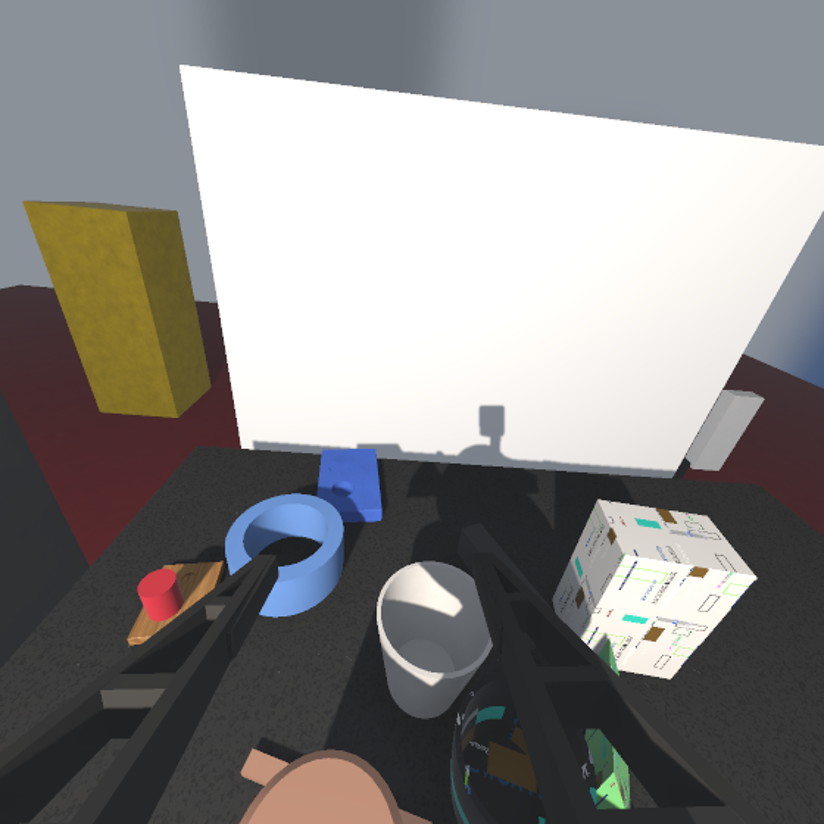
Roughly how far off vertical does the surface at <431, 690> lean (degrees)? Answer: 8°
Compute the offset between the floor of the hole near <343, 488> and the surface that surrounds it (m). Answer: 0.01 m
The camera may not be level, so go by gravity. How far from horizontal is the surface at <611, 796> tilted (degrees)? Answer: 89°
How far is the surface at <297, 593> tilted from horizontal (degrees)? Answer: 90°
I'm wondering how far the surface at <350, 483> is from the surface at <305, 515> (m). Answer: 0.08 m
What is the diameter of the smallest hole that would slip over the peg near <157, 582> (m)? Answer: 0.03 m
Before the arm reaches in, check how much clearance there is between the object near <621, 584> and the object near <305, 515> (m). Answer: 0.21 m
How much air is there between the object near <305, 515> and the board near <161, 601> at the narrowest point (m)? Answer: 0.01 m
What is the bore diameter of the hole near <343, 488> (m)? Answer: 0.03 m
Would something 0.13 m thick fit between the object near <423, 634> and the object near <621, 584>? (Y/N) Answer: N
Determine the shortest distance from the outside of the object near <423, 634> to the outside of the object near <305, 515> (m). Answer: 0.07 m
